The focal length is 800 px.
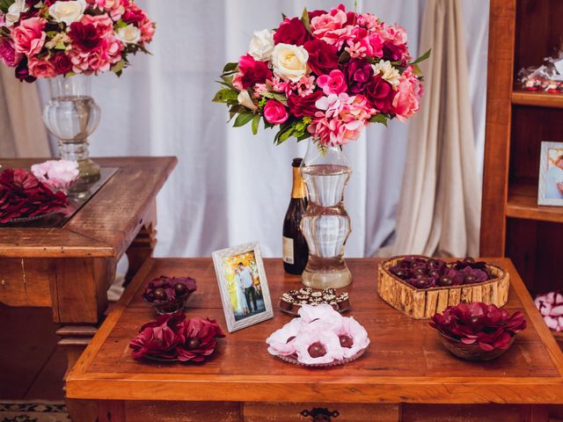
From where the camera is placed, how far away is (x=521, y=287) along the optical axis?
69.8 inches

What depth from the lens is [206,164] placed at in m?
3.25

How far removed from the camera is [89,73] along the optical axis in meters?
2.03

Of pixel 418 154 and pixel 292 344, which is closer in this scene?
pixel 292 344

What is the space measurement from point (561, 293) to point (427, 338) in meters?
1.05

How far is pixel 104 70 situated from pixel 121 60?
10 cm

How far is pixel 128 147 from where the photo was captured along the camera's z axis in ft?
10.7

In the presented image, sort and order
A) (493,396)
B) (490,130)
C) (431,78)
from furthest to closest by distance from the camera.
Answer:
(431,78), (490,130), (493,396)

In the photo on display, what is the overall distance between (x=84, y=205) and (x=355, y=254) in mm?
1528

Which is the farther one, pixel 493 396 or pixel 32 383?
pixel 32 383

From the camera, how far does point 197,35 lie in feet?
10.2

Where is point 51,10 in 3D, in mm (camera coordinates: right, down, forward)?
(-542, -474, 1887)

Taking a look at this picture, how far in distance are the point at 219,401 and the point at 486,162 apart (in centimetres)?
111

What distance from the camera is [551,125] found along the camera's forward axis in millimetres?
2367

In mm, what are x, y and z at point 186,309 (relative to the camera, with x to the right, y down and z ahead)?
(-197, 206, 1666)

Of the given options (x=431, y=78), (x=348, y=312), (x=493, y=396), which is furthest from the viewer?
(x=431, y=78)

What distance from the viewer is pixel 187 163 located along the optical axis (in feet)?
10.6

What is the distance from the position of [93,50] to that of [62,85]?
0.19m

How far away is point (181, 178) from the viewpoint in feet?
10.7

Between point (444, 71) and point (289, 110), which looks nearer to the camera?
point (289, 110)

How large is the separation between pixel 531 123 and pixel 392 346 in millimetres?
1166

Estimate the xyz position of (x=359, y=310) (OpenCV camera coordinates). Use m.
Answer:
(0.16, 0.20, 1.64)

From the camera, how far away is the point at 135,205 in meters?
1.96
